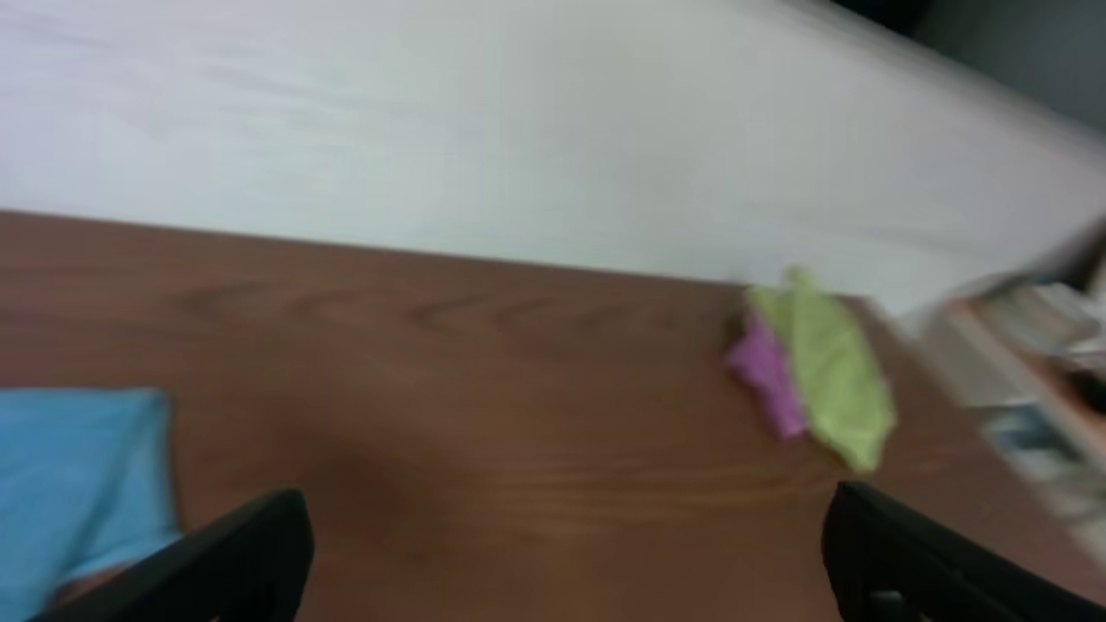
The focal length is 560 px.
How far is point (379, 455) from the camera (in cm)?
45.8
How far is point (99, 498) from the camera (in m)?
0.34
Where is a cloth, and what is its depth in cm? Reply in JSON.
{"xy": [835, 368], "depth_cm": 70.9}
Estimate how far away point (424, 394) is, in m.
0.52
